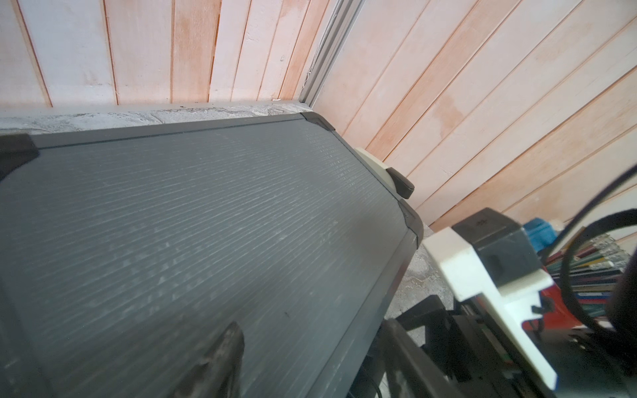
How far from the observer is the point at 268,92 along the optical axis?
0.507 m

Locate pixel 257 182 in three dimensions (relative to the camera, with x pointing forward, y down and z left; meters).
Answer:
(0.171, -0.015, 0.043)

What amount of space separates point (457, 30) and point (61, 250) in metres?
0.581

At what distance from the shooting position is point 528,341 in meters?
0.114

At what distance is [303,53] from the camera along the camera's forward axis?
1.664 feet

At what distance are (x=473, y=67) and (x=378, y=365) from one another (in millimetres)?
495

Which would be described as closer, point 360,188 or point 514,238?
point 514,238

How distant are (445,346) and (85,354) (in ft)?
0.727

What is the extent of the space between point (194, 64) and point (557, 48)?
58.4 centimetres

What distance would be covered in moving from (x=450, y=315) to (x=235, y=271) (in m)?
0.173

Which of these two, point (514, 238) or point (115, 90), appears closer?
point (514, 238)

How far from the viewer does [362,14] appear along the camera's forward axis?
47.7cm

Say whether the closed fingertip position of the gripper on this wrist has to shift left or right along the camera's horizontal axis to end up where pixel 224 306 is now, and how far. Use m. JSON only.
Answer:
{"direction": "left", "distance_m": 0.043}

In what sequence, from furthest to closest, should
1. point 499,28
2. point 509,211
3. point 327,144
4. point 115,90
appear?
point 509,211 → point 499,28 → point 115,90 → point 327,144

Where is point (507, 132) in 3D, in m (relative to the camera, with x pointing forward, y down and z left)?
(0.427, -0.128, -0.373)

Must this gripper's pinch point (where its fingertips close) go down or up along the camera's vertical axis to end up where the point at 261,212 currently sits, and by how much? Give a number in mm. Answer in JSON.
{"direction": "up", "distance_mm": 44}

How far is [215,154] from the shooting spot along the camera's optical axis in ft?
0.552

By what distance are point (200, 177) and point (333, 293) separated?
0.113 m

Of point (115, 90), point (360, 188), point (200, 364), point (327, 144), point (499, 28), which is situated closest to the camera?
point (200, 364)

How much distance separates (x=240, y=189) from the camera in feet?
0.521

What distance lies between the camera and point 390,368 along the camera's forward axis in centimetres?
8.1

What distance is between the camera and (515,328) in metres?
0.112

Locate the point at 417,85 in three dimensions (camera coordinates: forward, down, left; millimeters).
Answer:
(472, -233, -221)

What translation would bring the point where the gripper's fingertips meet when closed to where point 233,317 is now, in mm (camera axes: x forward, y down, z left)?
(12, 1, 39)

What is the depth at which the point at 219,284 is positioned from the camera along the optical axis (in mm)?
114

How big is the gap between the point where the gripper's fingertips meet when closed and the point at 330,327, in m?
0.038

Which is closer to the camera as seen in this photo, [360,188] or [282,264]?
[282,264]
